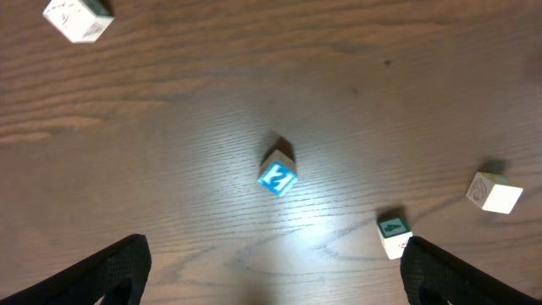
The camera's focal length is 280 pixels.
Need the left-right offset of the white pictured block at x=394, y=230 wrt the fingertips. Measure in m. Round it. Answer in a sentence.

With respect to the gripper tips, the lateral displacement of the white pictured block at x=394, y=230 is 0.13 m right.

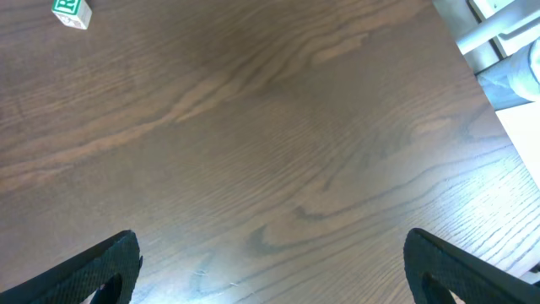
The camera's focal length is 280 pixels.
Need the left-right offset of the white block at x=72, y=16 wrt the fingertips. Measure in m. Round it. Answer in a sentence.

With respect to the gripper tips, the lateral displacement of the white block at x=72, y=16 is 0.25 m left.

